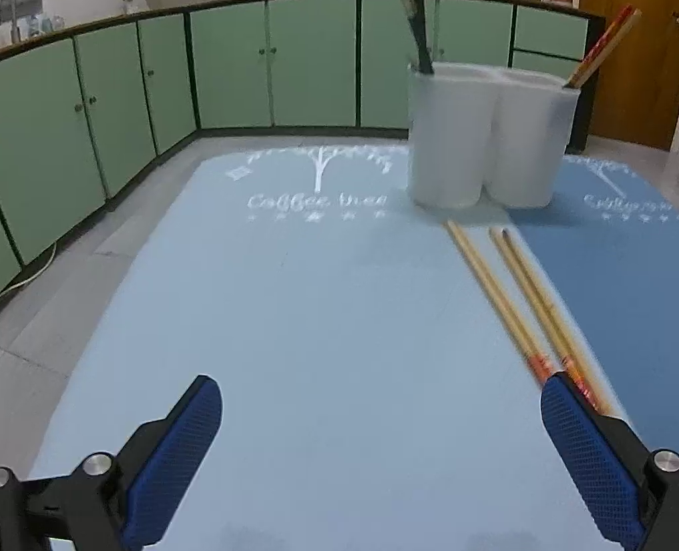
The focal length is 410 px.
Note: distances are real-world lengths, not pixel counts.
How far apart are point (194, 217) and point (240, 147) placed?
181.0cm

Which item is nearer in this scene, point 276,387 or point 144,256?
point 276,387

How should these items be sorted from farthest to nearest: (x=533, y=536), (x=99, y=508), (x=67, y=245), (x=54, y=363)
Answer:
(x=67, y=245) > (x=54, y=363) > (x=533, y=536) > (x=99, y=508)

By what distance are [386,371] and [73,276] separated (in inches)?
52.59

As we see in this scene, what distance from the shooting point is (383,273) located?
0.29m

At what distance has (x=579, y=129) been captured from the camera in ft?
5.68

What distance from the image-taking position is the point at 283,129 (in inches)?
82.79

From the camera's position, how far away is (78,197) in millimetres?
1320

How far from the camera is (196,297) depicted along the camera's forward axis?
273 mm

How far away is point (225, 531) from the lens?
148mm

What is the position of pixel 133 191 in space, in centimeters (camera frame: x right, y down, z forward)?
(-94.9, -37.1, 167.2)

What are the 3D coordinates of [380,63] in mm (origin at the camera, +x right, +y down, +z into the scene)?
(179, -1024, 1786)

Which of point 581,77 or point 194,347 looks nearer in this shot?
point 194,347

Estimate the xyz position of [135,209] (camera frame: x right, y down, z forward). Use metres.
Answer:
(-0.845, -0.262, 1.518)

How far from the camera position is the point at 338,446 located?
18.3 cm

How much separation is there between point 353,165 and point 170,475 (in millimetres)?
397

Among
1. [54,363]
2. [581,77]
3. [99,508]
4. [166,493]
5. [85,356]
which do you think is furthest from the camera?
[54,363]

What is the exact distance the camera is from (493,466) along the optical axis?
0.545ft

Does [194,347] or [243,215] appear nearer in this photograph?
[194,347]

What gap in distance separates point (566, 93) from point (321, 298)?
261 mm

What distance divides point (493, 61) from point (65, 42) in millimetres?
1837

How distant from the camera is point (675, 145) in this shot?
203.5cm
